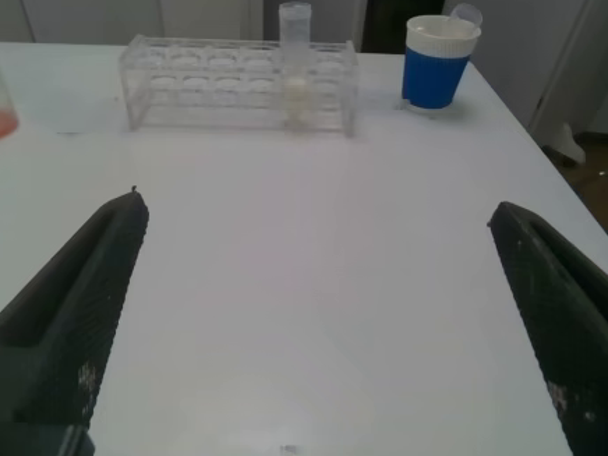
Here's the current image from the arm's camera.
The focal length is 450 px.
(1) How far would I have to move to get from the spot at pixel x=584, y=151 to the cream-white tube at x=296, y=63 in a straight line? Roughly is fine.
Solution: 70 inches.
(2) How far into the scene is the spot at pixel x=407, y=250, counting from the camera? Roughly is fine.
Solution: 14 inches.
(3) Find the real distance, not the image one, between the spot at pixel x=124, y=115 and the spot at pixel x=45, y=211. Roughly is fine.
Solution: 7 inches.
(4) what is distance of the cream-white tube at x=296, y=63 to the camera
Roughly is fine.
Solution: 18 inches.
(5) From the camera's viewpoint, is the spot at pixel x=45, y=211 closer in than the spot at pixel x=584, y=151? True or false?
Solution: True.
(6) Is the spot at pixel x=532, y=20 further away from the camera than the spot at pixel x=128, y=159? True or false?
Solution: True.
(7) Which is the more distant of the spot at pixel x=569, y=155 and the spot at pixel x=124, y=115?
Solution: The spot at pixel x=569, y=155.
